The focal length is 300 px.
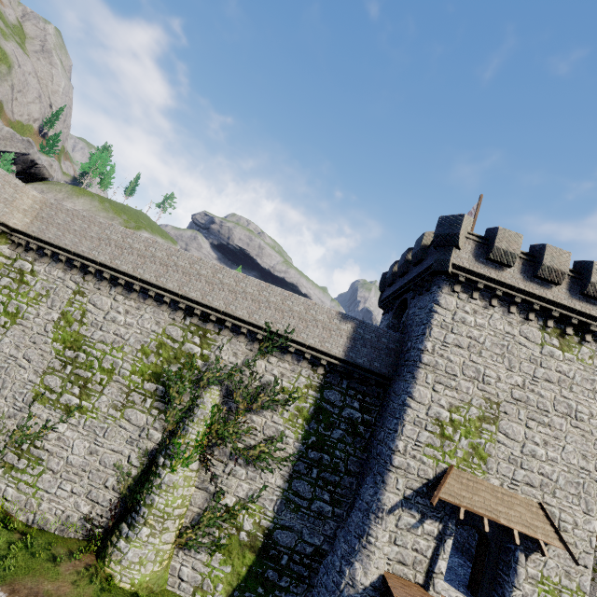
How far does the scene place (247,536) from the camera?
15.4m

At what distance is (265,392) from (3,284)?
17048mm

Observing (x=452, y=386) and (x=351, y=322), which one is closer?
(x=452, y=386)

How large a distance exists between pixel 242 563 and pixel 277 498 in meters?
3.41

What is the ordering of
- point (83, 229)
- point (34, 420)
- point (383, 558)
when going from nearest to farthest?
point (383, 558) < point (34, 420) < point (83, 229)

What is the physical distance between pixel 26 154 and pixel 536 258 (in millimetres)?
67532

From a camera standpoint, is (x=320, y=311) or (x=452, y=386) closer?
(x=452, y=386)

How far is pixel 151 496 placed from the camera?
1476 centimetres

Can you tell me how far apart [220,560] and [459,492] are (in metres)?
12.2

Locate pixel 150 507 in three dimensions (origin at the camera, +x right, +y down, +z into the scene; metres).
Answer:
(-7.26, 10.28, 14.65)

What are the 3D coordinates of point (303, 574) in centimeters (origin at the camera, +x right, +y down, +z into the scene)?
(26, 1400, 1516)

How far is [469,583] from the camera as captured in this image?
45.5 feet

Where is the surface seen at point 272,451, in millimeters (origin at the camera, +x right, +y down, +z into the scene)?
(-1409, 8426, 16391)

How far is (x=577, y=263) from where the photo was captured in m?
16.2

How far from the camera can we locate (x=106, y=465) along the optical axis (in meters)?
15.9

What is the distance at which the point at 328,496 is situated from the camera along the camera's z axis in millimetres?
16000

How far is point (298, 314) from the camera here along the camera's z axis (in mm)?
17672

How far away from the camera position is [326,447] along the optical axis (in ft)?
54.3

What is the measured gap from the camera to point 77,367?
17.0 metres

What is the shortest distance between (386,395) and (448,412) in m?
3.45

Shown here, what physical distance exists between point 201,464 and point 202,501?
195 centimetres

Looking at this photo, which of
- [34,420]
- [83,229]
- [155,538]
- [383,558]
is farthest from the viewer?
[83,229]
